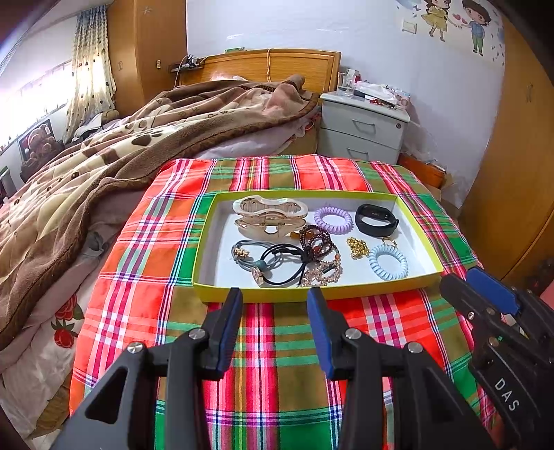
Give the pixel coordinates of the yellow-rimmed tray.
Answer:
[288,295]

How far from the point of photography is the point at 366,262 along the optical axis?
0.238m

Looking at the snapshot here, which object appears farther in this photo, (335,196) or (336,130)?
(336,130)

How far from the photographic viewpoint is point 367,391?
0.154 ft

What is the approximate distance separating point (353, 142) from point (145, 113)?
114.1cm

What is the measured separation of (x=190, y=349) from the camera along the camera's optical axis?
66mm

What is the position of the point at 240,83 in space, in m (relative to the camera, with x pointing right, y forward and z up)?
(-0.215, 1.103, 1.004)

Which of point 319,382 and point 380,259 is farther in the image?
point 380,259

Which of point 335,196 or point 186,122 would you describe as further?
point 186,122

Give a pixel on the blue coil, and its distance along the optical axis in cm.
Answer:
[388,261], 23.9 cm

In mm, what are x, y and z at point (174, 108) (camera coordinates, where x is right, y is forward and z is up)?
(-575, 968, 753)

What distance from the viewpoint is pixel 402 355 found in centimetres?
6.3

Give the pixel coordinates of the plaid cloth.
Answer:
[277,346]

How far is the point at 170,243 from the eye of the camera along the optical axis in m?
0.259

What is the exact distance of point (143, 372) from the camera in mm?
54

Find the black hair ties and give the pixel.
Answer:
(280, 265)

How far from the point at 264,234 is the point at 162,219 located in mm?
165

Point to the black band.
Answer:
[376,220]

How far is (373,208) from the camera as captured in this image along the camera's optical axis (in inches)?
11.34

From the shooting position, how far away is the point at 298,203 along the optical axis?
26.3 cm

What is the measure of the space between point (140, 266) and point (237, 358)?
0.167 metres

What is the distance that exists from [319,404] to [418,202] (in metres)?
0.371

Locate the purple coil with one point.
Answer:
(333, 220)
